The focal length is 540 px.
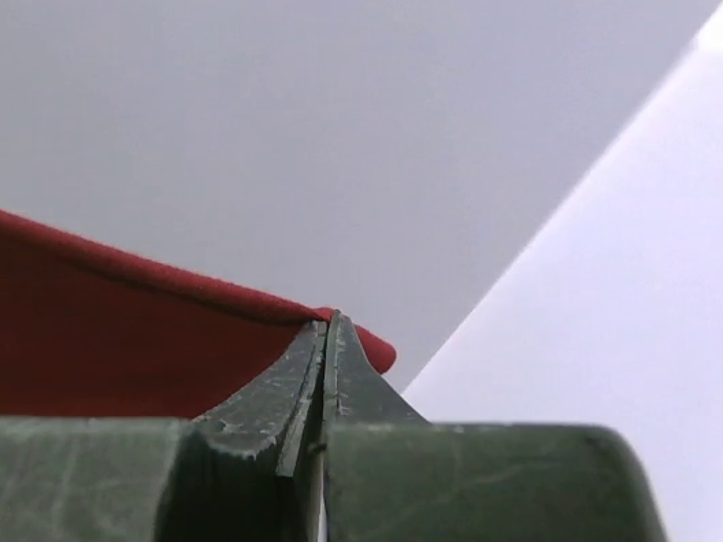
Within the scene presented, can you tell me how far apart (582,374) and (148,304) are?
1.616 ft

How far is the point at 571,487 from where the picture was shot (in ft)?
0.10

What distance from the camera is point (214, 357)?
155 millimetres

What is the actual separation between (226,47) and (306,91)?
109mm

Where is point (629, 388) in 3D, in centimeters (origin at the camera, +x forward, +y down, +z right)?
(48.4, 10.4, 23.8)

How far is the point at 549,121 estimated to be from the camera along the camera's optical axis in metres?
0.67

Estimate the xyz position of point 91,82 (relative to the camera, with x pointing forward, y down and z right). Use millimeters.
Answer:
(670, -241, -346)

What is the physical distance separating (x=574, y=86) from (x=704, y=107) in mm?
143

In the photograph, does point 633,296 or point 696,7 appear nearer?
point 633,296

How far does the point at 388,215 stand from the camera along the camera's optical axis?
74.9 centimetres

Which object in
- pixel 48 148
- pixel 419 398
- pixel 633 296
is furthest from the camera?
pixel 419 398

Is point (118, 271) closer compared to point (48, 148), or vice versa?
point (118, 271)

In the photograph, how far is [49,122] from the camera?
695 millimetres

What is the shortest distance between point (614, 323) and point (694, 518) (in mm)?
197

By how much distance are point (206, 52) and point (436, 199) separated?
348mm

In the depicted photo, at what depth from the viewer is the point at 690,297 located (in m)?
0.47

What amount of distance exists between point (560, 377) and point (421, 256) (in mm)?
277

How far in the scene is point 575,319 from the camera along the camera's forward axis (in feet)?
1.94

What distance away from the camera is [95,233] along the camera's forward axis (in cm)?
77.2

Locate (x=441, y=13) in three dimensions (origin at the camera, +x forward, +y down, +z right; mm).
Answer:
(618, -299, 93)

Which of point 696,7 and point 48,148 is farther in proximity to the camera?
point 48,148

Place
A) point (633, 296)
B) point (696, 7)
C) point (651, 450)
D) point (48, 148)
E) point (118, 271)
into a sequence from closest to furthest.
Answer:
point (118, 271) < point (651, 450) < point (633, 296) < point (696, 7) < point (48, 148)

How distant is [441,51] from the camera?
2.096ft
